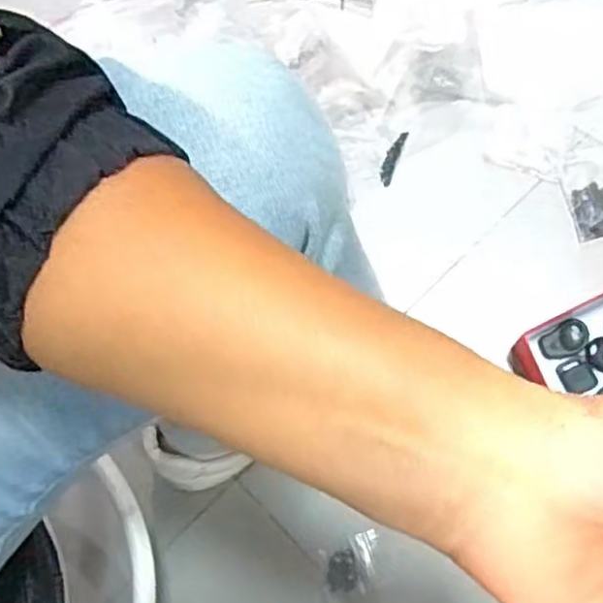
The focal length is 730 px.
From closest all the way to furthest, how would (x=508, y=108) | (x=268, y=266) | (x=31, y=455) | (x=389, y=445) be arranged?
(x=389, y=445) → (x=268, y=266) → (x=31, y=455) → (x=508, y=108)

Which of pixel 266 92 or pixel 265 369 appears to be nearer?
pixel 265 369

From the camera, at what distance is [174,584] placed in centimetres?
65.6

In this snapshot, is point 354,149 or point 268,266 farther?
point 354,149

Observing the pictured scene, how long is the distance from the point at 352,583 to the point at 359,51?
0.510m

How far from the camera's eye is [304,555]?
0.645 meters

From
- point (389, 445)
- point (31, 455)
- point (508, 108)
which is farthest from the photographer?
point (508, 108)

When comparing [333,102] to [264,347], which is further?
[333,102]

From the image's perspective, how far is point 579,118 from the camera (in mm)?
699

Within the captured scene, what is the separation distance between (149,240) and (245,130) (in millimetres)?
69

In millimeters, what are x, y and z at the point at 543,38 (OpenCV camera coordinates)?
(244, -264, 720)

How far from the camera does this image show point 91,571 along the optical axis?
667 mm

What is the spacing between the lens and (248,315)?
0.626 ft

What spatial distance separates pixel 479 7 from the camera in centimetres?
73.1

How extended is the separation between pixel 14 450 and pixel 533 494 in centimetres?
21.8

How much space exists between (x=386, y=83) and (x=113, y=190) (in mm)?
563

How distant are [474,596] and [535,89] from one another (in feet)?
1.600

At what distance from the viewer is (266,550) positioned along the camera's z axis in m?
0.654

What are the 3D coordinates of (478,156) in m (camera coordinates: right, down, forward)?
(0.177, -0.144, 0.715)

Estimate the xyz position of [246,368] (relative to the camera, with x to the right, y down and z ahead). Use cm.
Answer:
(-1.4, 1.7, 18.8)

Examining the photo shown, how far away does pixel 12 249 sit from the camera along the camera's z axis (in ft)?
0.640

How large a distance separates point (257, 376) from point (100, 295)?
4.5 cm

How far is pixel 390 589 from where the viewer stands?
2.068 feet
